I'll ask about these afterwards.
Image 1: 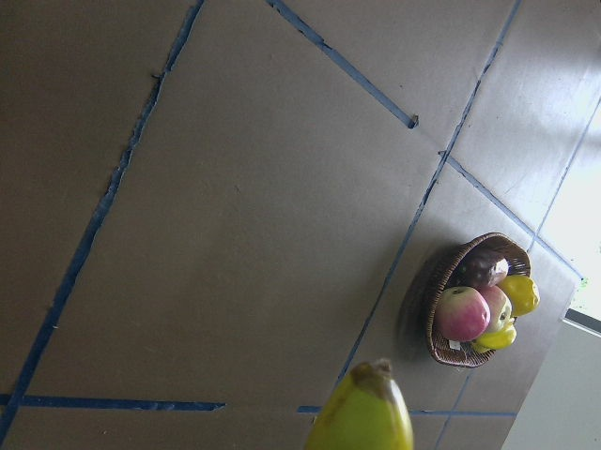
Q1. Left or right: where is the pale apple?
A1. Right

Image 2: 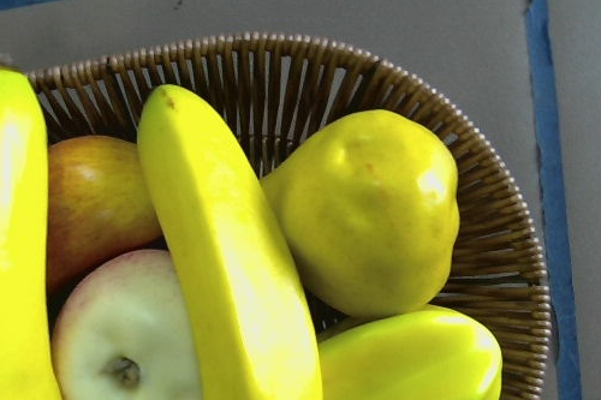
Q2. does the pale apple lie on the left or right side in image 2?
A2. Left

